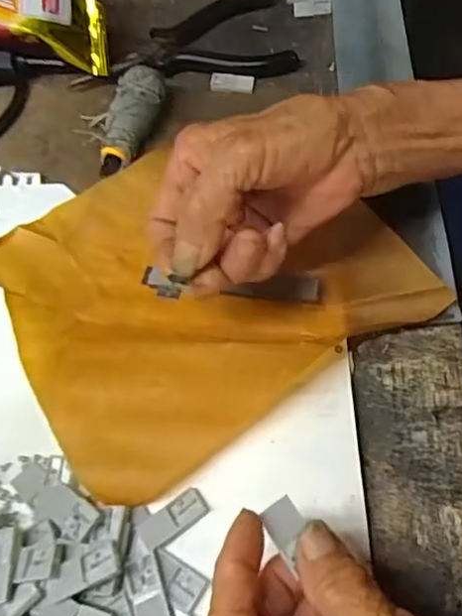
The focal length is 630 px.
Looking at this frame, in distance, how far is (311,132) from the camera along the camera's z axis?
25.8 cm

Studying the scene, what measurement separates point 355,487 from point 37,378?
6.28 inches

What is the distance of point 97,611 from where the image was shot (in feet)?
0.90

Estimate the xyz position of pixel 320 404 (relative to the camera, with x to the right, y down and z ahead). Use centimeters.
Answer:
(4.5, 4.5, 30.3)

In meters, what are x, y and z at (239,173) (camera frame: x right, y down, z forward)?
(0.005, -0.055, 0.255)

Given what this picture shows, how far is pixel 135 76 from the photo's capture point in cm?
41.0

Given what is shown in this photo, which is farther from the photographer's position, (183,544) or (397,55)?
(397,55)

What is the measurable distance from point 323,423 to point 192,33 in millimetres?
316

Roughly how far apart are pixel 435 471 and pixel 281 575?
0.298 ft

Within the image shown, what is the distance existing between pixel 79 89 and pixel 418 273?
275 mm

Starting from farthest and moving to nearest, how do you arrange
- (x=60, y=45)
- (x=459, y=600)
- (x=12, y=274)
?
(x=60, y=45) > (x=12, y=274) > (x=459, y=600)

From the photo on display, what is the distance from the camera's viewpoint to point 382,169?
276 millimetres

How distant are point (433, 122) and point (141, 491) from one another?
0.695 ft

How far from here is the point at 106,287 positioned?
0.37 meters

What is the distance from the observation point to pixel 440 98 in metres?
0.28

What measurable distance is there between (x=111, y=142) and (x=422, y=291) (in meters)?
0.21

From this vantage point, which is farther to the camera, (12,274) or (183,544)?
(12,274)

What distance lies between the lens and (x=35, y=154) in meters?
0.43

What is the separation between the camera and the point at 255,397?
29.6 centimetres

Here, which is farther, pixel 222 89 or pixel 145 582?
pixel 222 89

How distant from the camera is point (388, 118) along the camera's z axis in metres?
0.27

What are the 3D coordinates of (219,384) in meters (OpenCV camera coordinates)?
(-0.002, 0.034, 0.302)

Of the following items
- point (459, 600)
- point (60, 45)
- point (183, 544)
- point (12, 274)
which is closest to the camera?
point (459, 600)
